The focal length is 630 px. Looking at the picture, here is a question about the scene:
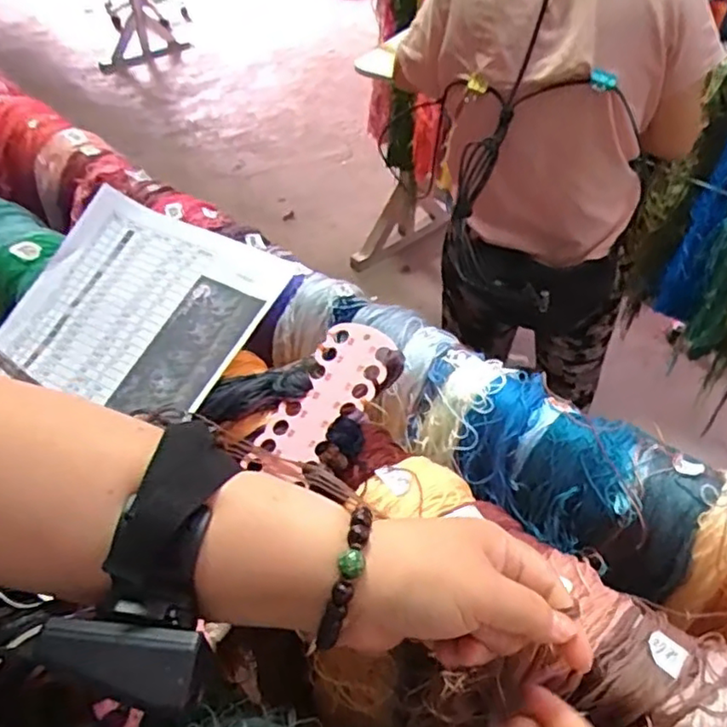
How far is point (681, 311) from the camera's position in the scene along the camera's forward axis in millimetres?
1659

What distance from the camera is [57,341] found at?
1.818 feet

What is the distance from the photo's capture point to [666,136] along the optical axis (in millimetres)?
1002

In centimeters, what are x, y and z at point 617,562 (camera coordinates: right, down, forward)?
(21.6, 16.9, 50.2)

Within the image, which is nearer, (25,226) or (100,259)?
(100,259)

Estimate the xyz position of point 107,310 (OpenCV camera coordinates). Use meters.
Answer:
(-0.209, -0.042, 0.554)

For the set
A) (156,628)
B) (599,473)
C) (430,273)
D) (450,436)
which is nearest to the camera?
(156,628)

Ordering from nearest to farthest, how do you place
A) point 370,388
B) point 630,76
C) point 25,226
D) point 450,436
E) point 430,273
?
1. point 370,388
2. point 450,436
3. point 25,226
4. point 630,76
5. point 430,273

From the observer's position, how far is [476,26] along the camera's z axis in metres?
0.915

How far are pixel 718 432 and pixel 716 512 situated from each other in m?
1.613

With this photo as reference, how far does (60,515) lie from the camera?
27.6 centimetres

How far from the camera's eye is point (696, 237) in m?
1.481

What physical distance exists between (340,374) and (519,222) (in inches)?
27.33

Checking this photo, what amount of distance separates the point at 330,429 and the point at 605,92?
2.337 ft

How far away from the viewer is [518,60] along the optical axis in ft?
3.017

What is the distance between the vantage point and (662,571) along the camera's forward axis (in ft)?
1.551

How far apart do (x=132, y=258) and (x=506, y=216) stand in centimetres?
64.5

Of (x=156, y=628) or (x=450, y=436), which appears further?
(x=450, y=436)

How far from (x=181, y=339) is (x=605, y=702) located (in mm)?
391

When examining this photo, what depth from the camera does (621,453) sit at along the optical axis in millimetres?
502

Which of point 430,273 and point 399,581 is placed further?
point 430,273

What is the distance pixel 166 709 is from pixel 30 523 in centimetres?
9.6

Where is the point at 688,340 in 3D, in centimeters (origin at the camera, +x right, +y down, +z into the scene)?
(91.4, -6.4, 168.4)
